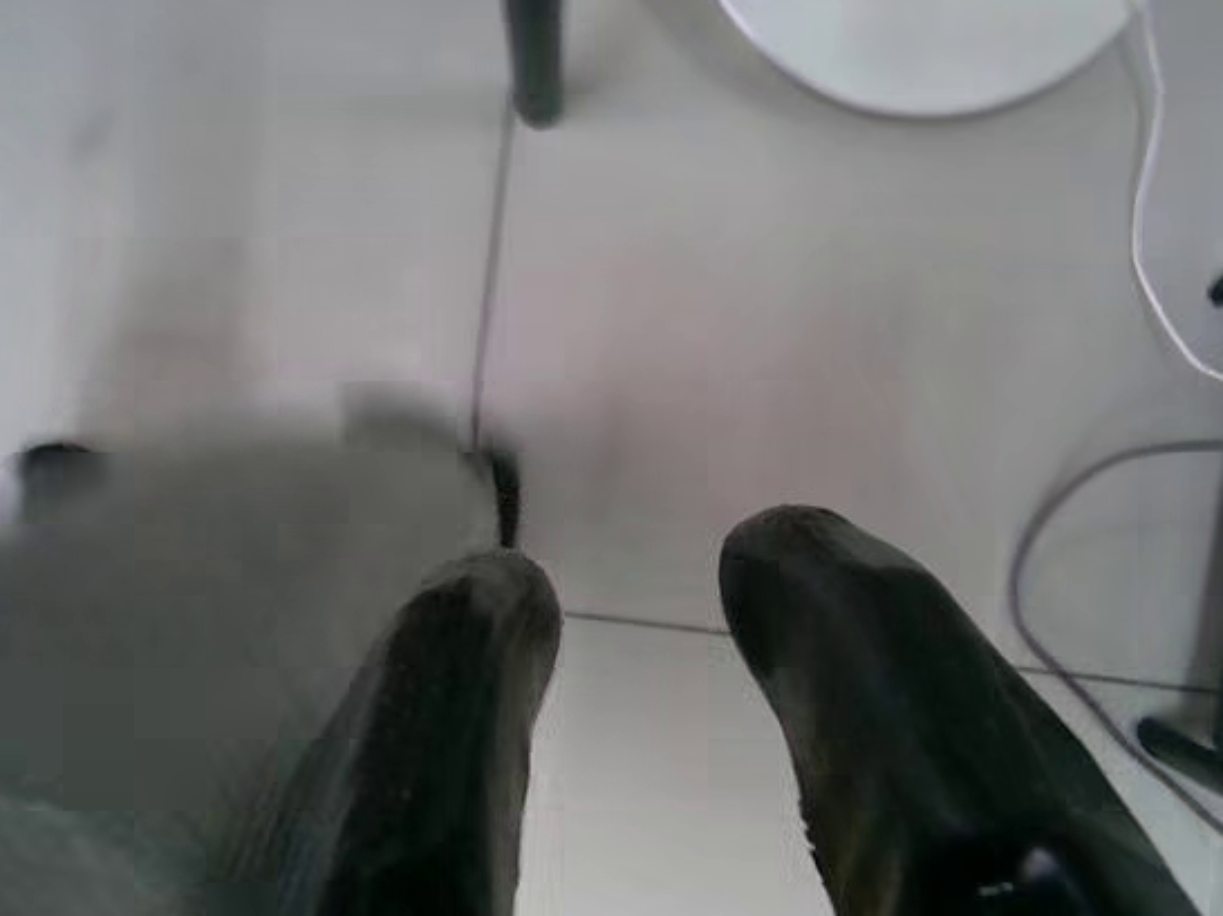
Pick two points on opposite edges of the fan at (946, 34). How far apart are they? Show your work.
Physical span ≈ 24.6 cm
Opposite edges: (740, 34), (1116, 34)
Apparent span = 1116 − 740 = 376 px
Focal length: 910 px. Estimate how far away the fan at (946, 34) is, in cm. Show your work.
Depth = focal length × physical span ÷ apparent span = 910 × 24.6 ÷ 376 = 59.5 cm
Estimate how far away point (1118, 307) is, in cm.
61.7
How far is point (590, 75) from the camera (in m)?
0.58
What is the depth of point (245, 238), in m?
0.58
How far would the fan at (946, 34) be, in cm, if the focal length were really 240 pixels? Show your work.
Depth = focal length × physical span ÷ apparent span = 240 × 24.6 ÷ 376 = 15.7 cm
